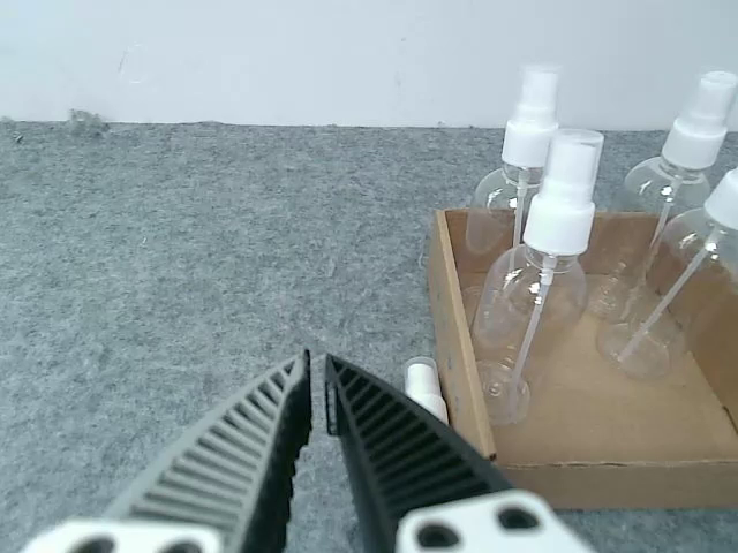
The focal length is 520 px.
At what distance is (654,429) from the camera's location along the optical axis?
0.29m

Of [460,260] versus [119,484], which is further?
[460,260]

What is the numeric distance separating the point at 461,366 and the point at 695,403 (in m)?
0.16

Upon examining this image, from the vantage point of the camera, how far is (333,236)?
1.295 feet

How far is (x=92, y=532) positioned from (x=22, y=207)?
41.2cm

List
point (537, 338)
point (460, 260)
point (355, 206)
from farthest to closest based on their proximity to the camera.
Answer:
1. point (355, 206)
2. point (460, 260)
3. point (537, 338)

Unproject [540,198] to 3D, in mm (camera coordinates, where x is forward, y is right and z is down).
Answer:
(203, 67, -32)

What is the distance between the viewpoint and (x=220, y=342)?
0.32 metres

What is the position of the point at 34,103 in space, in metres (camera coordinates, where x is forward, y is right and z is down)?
(0.485, -0.311, -0.166)

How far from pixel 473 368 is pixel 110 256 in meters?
0.27

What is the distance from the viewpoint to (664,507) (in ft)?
0.82

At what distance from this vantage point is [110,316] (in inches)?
12.84

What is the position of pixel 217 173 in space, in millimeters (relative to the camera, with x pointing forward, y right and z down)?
(446, -129, -92)

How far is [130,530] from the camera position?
0.07 meters

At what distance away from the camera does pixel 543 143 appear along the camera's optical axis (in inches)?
9.74

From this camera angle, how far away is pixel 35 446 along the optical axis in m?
0.26

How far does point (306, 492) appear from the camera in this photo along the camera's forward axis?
0.25m

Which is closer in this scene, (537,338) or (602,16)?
(537,338)

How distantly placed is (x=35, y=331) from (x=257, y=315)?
0.432ft

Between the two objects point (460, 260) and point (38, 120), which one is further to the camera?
point (38, 120)

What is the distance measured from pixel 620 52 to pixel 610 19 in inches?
1.42

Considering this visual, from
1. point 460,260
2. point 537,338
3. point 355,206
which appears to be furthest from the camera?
point 355,206

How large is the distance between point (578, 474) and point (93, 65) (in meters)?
0.50
